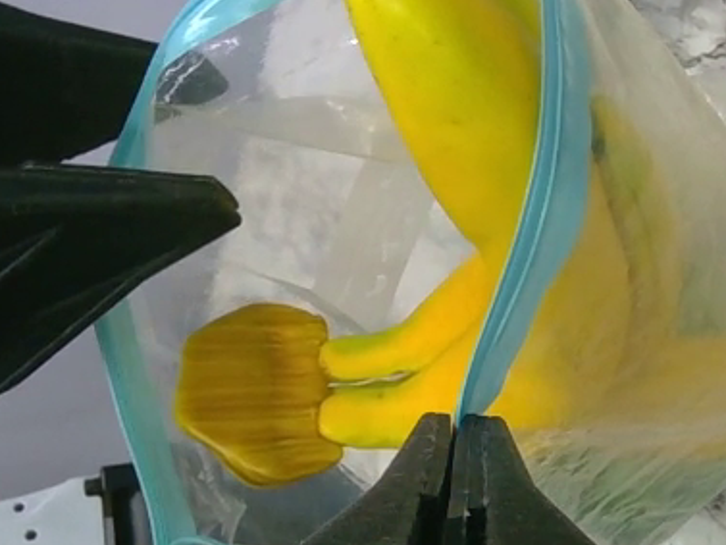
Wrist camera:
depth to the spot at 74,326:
20.5 centimeters
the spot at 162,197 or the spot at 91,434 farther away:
the spot at 91,434
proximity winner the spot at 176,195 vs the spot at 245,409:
the spot at 176,195
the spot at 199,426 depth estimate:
22.3 centimeters
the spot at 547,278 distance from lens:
14.4 centimeters
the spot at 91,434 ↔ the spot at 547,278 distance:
73.2 centimeters
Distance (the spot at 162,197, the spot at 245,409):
6.5 centimeters
